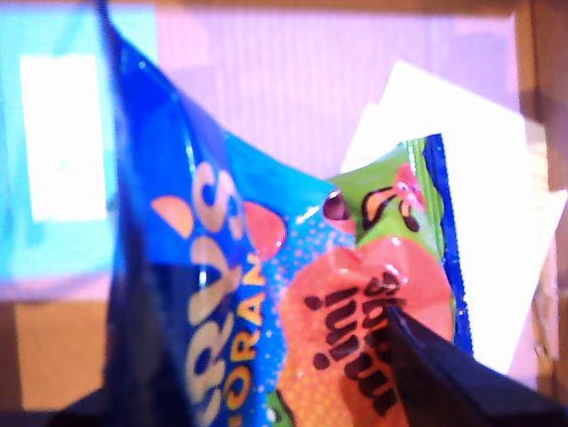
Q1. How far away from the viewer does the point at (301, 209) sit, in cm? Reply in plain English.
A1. In camera coordinates, the point at (301, 209) has a depth of 10.7 cm.

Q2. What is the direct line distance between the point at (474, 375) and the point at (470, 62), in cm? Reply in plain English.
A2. The 3D distance between the point at (474, 375) and the point at (470, 62) comes to 11.7 cm.

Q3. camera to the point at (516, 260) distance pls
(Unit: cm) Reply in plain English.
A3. The z-distance from the camera to the point at (516, 260) is 16.4 cm.

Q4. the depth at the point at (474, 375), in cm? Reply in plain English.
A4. The estimated depth of the point at (474, 375) from the camera is 8.9 cm.

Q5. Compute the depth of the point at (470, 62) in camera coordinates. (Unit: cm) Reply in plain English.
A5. The point at (470, 62) appears at a camera distance of 16.3 cm.

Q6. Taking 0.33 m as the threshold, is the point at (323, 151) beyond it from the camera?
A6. no

